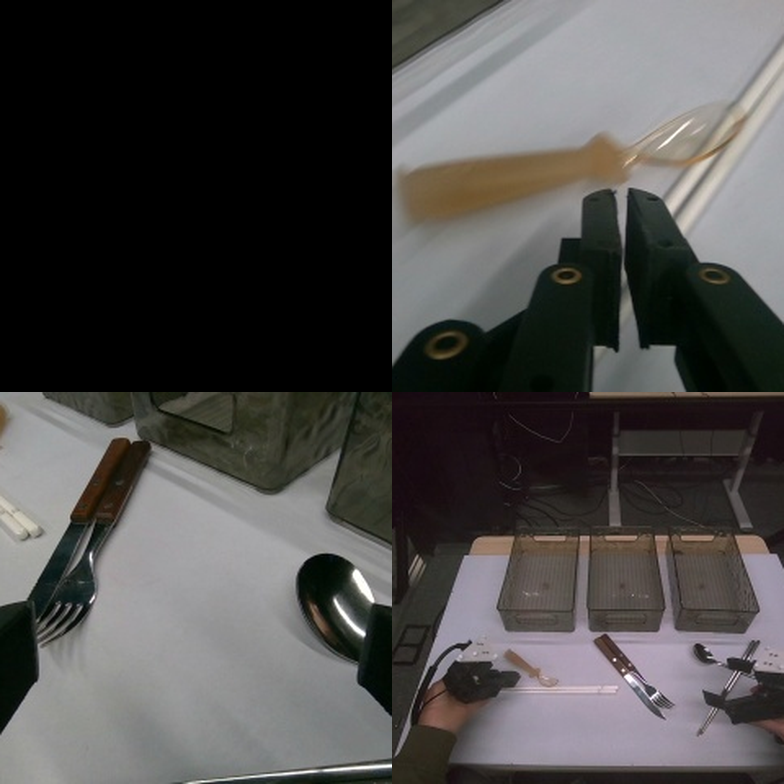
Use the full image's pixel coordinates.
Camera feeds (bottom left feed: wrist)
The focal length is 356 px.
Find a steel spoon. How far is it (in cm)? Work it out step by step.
Pixel: (332, 602)
Endpoints: (307, 621), (369, 591)
Apparent span = √((369 - 307)² + (621 - 591)²) = 69 px
Actual span ≈ 3.1 cm
Distance from the camera = focal length · actual span / apparent span = 356 · 3.1 / 69 = 16.0 cm
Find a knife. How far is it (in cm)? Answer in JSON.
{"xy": [82, 515], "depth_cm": 22.9}
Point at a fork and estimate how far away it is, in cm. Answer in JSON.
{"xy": [75, 588], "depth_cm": 19.5}
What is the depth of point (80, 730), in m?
0.146
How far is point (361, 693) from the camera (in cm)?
14.0
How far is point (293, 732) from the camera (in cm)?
13.4
